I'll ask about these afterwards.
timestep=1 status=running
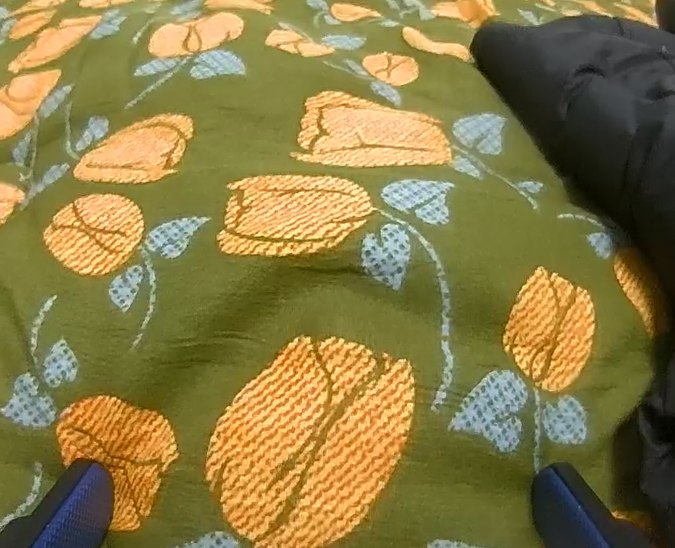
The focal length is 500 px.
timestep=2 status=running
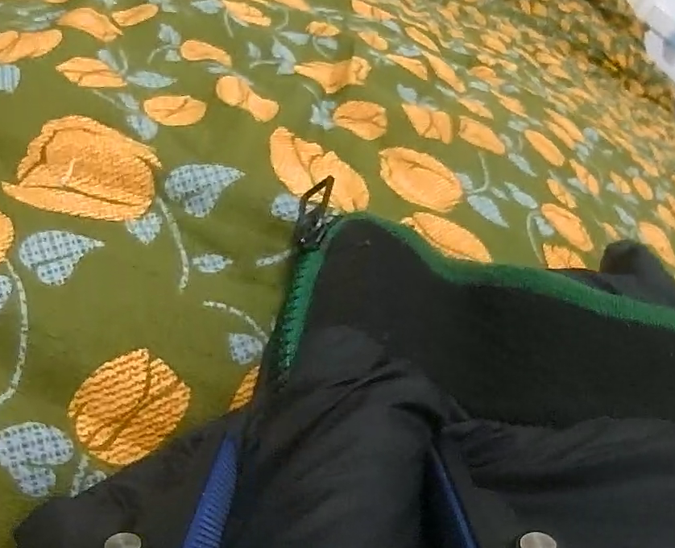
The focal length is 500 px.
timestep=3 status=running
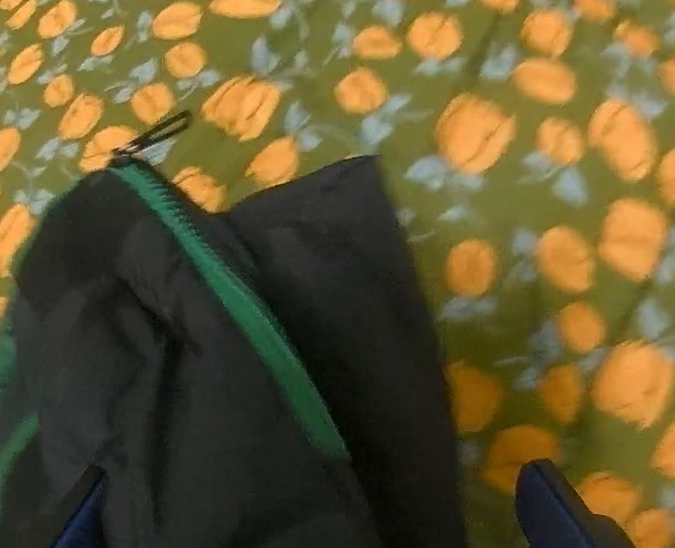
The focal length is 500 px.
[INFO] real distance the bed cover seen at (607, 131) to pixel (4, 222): 37 centimeters
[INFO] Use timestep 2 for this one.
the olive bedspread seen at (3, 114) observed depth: 13 centimeters
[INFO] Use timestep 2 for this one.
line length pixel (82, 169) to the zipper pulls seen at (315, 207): 8 centimeters
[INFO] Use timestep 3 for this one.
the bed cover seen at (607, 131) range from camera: 24 centimeters
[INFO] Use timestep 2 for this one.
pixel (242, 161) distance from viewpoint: 17 centimeters
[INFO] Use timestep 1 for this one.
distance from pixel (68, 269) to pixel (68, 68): 11 centimeters
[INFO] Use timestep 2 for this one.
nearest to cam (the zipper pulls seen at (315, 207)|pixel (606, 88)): The zipper pulls seen at (315, 207)
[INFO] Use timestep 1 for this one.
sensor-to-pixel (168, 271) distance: 10 centimeters
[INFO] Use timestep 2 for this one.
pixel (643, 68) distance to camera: 97 centimeters
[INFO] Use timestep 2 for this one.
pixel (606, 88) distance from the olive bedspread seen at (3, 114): 97 centimeters
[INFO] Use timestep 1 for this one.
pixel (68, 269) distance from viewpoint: 10 centimeters
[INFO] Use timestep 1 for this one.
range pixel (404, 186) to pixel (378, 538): 8 centimeters
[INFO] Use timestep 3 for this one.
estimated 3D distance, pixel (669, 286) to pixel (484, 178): 11 centimeters
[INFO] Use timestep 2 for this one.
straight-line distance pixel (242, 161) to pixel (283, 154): 2 centimeters
